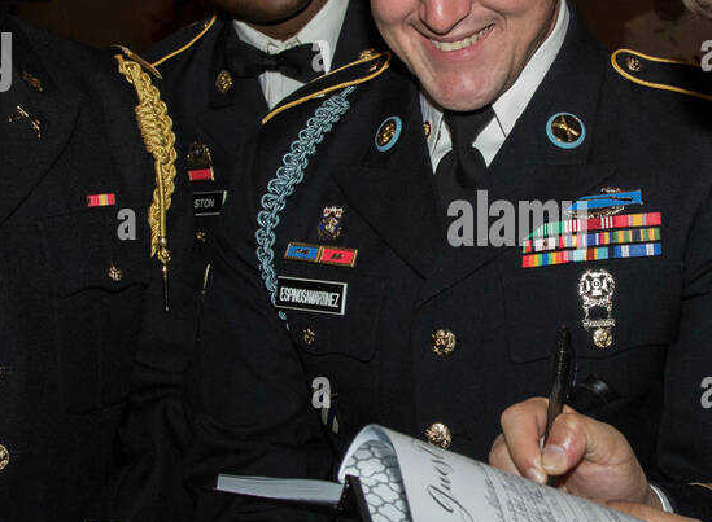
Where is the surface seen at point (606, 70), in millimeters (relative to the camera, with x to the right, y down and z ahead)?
(351, -268, 1761)

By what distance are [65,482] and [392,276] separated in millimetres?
573

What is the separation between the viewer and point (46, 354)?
1.83 meters

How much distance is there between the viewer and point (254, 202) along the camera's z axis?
1.86m

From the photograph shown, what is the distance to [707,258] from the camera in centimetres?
161

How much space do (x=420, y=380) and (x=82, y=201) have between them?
58 centimetres

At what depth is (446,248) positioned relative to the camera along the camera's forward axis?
1.67 m

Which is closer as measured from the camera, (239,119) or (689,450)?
(689,450)

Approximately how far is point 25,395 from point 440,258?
0.60 meters

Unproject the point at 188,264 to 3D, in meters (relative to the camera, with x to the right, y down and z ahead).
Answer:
(-0.25, 0.01, 2.01)

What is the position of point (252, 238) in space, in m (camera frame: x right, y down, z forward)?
(-0.15, -0.03, 1.85)

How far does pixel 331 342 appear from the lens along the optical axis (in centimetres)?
170

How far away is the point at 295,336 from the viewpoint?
68.9 inches

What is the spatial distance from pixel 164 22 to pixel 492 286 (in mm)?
3444

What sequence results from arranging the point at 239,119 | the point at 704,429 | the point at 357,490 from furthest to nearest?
the point at 239,119 > the point at 704,429 > the point at 357,490

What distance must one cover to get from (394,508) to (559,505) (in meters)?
0.14

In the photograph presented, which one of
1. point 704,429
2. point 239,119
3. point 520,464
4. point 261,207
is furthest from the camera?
point 239,119

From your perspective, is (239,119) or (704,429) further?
(239,119)

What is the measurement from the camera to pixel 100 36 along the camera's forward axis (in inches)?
289

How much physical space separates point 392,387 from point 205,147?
1.27 metres

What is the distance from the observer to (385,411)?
1674mm

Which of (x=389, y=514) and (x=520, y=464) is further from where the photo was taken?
(x=520, y=464)

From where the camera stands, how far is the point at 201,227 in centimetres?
260
